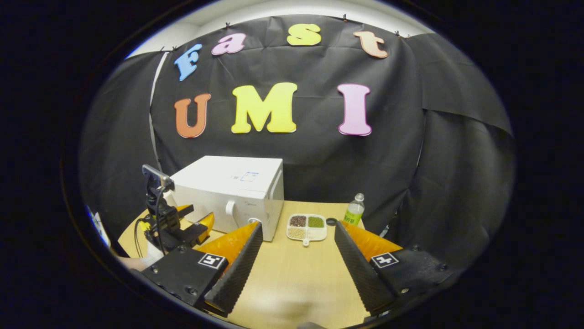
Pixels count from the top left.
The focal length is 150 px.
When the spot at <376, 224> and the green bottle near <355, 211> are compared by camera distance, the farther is the spot at <376, 224>.
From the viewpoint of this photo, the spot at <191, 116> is 72.1 cm away.
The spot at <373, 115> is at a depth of 62.9 cm.
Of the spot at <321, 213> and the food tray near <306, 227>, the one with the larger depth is the spot at <321, 213>.
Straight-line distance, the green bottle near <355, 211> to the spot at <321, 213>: 22.8 cm.
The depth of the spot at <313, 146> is 74.8 cm.
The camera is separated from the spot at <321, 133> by 71.5 cm.
